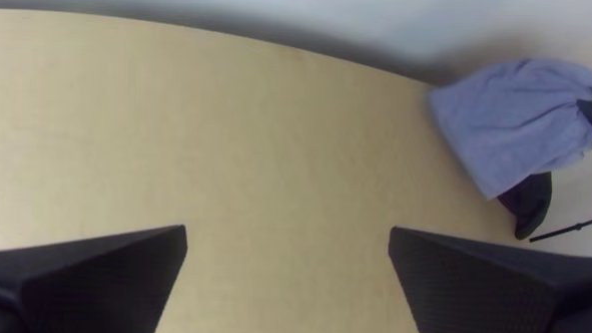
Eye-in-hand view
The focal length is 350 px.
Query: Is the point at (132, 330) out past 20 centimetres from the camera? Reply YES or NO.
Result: NO
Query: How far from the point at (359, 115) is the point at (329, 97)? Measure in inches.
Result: ~2.1 inches
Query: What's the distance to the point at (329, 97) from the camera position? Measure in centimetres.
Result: ~46.0 centimetres
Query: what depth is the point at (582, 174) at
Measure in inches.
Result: ~56.7 inches
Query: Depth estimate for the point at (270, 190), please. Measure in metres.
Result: ~0.364 metres
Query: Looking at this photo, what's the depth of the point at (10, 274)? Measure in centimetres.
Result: ~4.0 centimetres
